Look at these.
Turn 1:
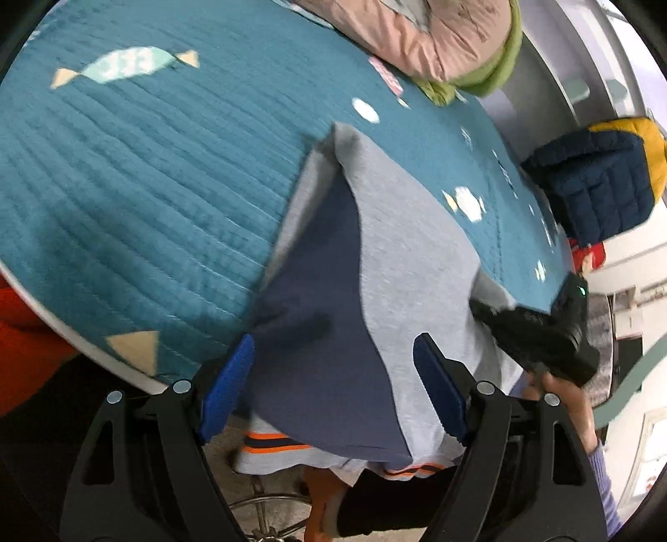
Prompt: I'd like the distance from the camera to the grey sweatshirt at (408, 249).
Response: The grey sweatshirt at (408, 249) lies at roughly 19.9 centimetres from the camera.

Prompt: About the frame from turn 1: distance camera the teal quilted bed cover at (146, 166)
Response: The camera depth at the teal quilted bed cover at (146, 166) is 13.0 centimetres.

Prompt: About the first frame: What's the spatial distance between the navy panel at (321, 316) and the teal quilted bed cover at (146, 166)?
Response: The straight-line distance between the navy panel at (321, 316) and the teal quilted bed cover at (146, 166) is 16.0 centimetres.

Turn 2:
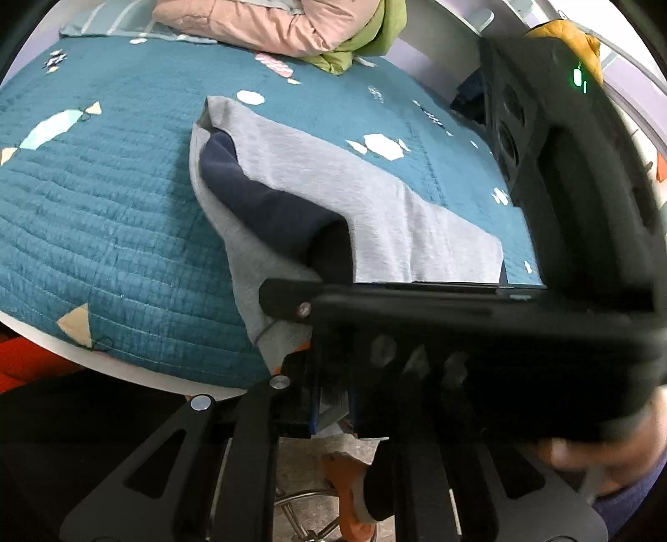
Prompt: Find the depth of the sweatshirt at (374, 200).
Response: From where the picture was taken, the sweatshirt at (374, 200) is about 23.2 centimetres away.

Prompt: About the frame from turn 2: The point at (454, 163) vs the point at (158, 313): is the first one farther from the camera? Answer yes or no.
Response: yes

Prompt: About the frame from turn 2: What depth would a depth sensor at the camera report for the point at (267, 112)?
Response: The camera sees the point at (267, 112) at a depth of 29.0 centimetres.

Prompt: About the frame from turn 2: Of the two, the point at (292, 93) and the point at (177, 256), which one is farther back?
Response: Depth comparison of the point at (292, 93) and the point at (177, 256): the farther is the point at (292, 93).

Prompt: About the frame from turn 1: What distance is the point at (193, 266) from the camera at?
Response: Seen from the camera, the point at (193, 266) lies at a depth of 13.9 centimetres.

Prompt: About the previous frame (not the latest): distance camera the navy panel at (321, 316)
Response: The camera is separated from the navy panel at (321, 316) by 15.9 centimetres.

